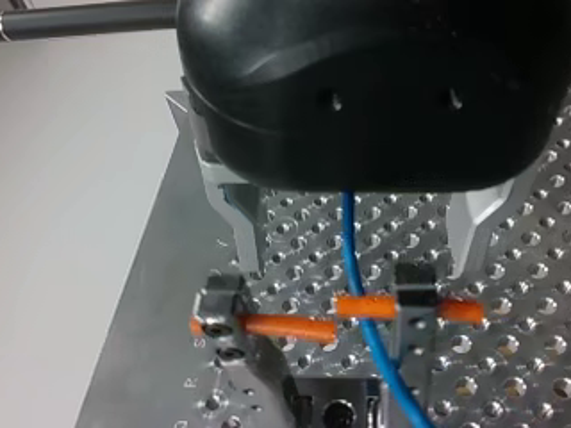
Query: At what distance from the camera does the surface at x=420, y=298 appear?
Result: about 0.071 m
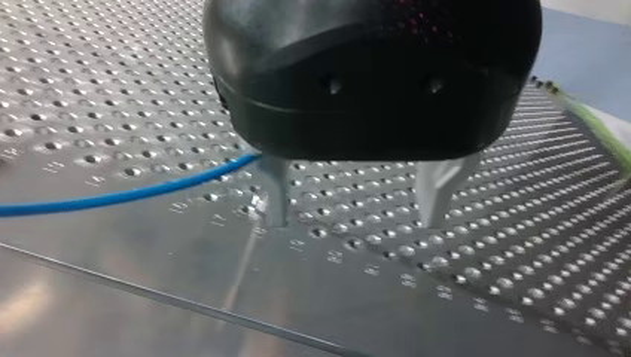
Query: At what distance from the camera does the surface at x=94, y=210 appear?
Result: about 0.198 m
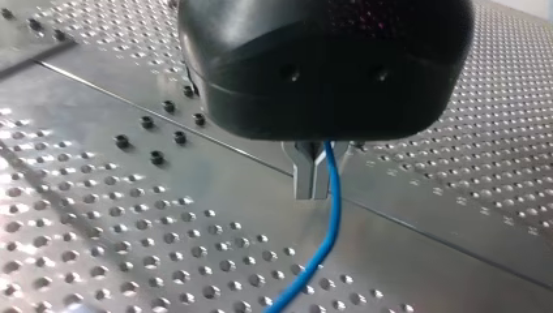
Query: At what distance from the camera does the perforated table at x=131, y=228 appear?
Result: about 0.250 m
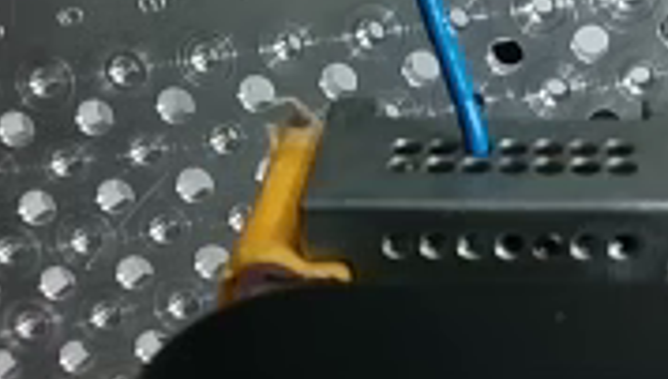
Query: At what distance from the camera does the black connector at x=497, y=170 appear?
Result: about 0.117 m
